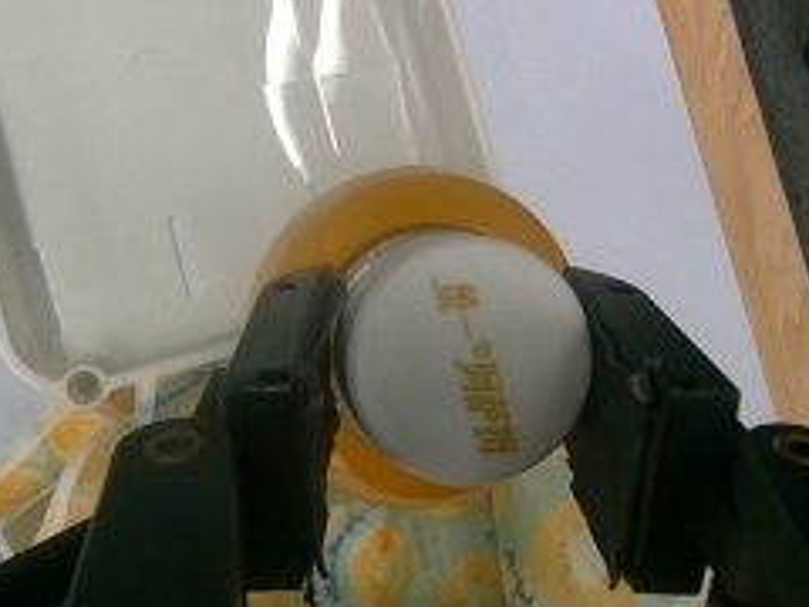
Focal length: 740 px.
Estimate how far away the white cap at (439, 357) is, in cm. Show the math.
Actual span ≈ 3.2 cm
Edges: (338, 357), (588, 357)
Span in the image = 588 - 338 = 250 px
Distance = focal length · actual span / span in the image = 740 · 3.2 / 250 = 9.5 cm
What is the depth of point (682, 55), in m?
0.43
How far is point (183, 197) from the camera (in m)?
0.31
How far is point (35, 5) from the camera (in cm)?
29.7
